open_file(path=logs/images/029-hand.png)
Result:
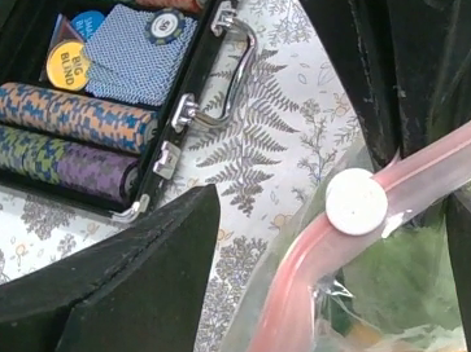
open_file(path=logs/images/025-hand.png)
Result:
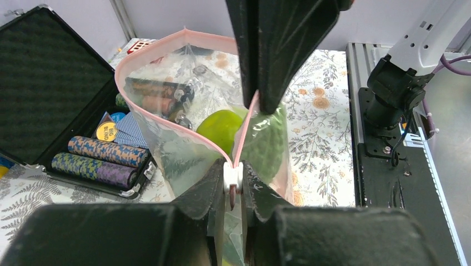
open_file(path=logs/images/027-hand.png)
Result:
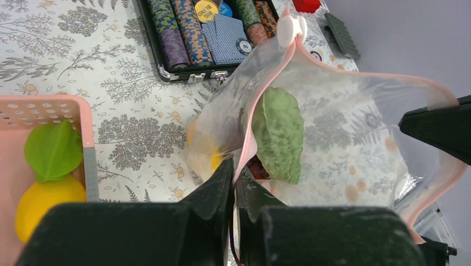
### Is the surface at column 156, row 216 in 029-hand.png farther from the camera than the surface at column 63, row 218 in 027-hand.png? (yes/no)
yes

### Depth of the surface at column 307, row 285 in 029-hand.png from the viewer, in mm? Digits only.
144

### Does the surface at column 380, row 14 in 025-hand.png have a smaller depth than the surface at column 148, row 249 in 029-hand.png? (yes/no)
no

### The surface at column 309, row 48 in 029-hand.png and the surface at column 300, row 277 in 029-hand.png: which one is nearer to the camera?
surface at column 300, row 277 in 029-hand.png

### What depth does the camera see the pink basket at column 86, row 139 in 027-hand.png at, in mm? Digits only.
267

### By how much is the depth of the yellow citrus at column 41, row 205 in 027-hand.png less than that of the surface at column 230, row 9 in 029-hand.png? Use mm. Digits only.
255

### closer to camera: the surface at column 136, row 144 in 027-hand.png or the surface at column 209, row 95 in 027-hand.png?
surface at column 136, row 144 in 027-hand.png

